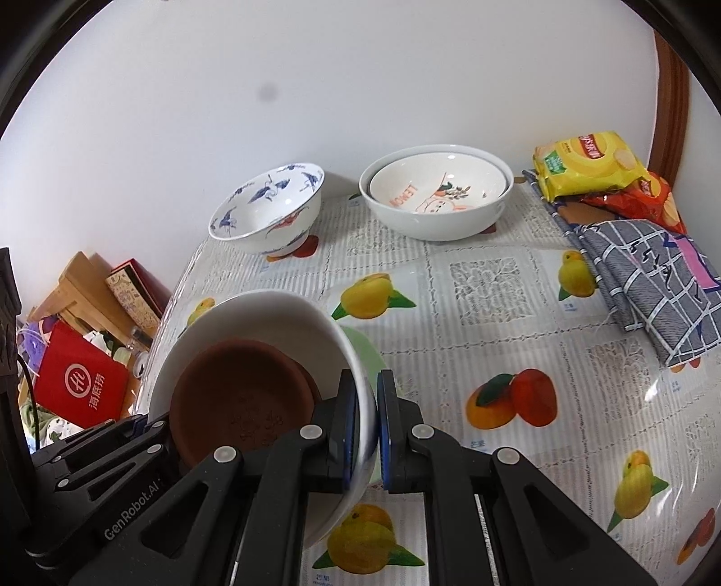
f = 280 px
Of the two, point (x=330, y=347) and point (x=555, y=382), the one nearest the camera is point (x=330, y=347).
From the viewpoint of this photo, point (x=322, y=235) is 15.5 in away.
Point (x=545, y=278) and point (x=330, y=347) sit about 10.2 in from each other.
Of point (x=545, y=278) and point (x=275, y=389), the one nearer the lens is point (x=275, y=389).
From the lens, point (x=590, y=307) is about 8.9 in away.
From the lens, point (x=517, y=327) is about 9.4 in away.
